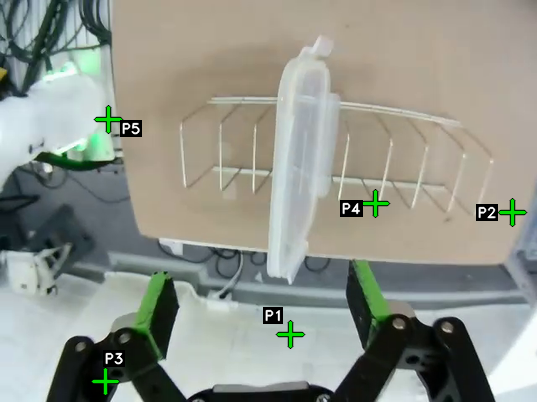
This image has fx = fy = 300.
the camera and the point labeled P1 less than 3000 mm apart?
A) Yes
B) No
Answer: A
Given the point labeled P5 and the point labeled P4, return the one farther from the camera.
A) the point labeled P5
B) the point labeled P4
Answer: A
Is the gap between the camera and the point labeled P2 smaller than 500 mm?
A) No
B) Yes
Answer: B
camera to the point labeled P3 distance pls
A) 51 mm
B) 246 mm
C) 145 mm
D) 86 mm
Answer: D
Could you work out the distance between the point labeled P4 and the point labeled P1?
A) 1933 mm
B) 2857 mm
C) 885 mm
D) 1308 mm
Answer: D
